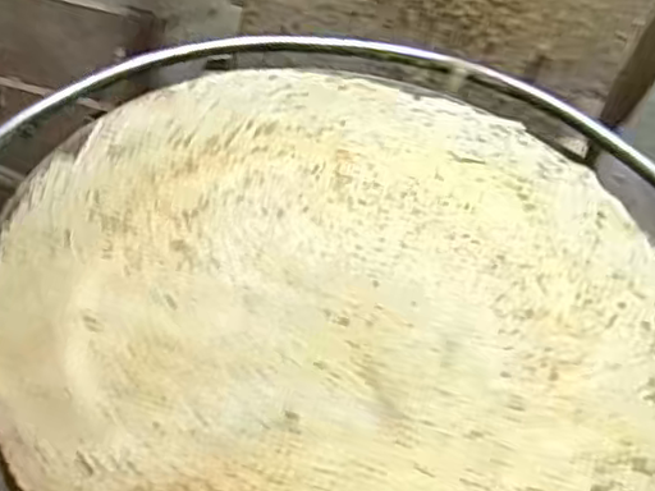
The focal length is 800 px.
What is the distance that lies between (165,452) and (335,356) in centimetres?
16.8

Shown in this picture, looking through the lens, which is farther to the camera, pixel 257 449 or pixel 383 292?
pixel 383 292

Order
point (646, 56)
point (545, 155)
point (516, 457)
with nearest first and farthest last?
point (516, 457) → point (545, 155) → point (646, 56)

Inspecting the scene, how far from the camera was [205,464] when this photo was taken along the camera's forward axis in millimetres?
587

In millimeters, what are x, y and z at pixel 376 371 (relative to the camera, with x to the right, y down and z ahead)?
(37, 105, 683)

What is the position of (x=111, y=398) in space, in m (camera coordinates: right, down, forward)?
(-0.173, 0.122, 0.617)

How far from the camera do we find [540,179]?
0.87 metres

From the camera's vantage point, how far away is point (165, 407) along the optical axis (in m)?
0.62

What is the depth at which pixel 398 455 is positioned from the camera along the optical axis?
0.60 m

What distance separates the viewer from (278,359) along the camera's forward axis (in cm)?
67.0

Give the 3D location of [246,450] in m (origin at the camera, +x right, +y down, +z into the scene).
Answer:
(-0.063, 0.155, 0.598)

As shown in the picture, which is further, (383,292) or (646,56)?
(646,56)

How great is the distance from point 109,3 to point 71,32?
0.09 m

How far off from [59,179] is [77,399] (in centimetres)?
23.6

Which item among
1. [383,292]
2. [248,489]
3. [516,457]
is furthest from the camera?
[383,292]

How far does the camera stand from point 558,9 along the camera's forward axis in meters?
1.04

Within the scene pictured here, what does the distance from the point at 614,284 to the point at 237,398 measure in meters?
0.37

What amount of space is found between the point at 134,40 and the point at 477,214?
0.60 meters

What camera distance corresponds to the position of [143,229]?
0.73m

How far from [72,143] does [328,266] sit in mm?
285

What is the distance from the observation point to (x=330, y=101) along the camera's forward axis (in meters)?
0.88

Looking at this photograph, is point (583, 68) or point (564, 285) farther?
point (583, 68)

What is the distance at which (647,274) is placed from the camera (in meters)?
0.80
